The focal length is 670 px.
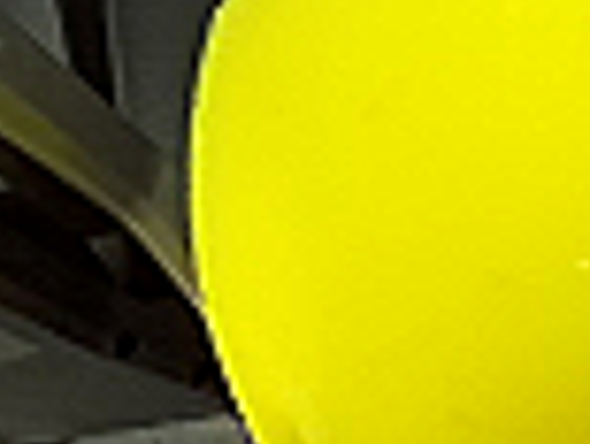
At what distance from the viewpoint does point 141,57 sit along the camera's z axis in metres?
0.466

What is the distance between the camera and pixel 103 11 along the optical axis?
1.575 feet

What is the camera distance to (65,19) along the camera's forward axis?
45.5 centimetres

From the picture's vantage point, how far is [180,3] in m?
0.458

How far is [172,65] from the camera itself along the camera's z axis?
1.490 feet

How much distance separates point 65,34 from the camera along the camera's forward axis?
0.452m

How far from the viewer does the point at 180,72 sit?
451 mm
